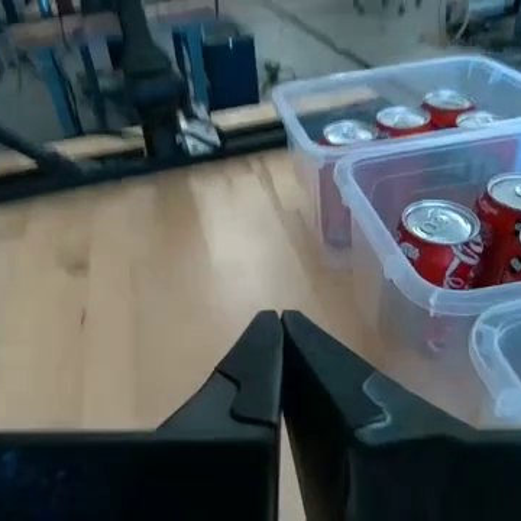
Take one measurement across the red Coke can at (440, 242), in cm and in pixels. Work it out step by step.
Real size ≈ 6.1 cm
Edges: (397, 231), (481, 254)
Size in the image = √((481 - 397)² + (254 - 231)²) = 87 px
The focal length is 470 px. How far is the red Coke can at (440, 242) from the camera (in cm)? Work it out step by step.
Depth = focal length × real size / size in the image = 470 × 6.1 / 87 = 33.0 cm
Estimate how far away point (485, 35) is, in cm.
395.7
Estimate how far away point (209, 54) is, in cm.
285.8
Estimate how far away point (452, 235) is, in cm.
34.1
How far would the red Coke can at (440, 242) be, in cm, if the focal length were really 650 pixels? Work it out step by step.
Depth = focal length × real size / size in the image = 650 × 6.1 / 87 = 45.6 cm
